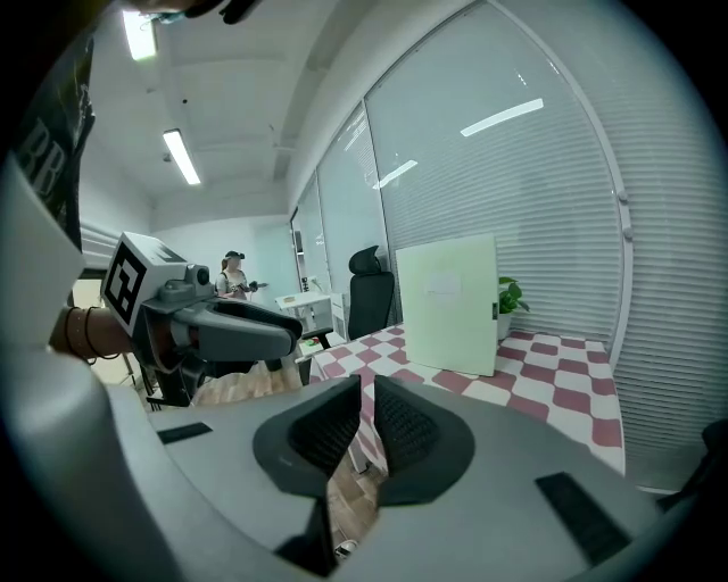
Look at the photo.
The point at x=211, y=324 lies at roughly 95 mm from the camera.
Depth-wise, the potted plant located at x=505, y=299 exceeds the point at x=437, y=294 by 89 mm.
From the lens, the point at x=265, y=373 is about 1790 mm away.
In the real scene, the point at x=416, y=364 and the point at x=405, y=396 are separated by 437 mm, point to point.
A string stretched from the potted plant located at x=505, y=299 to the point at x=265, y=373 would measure 2337 mm.
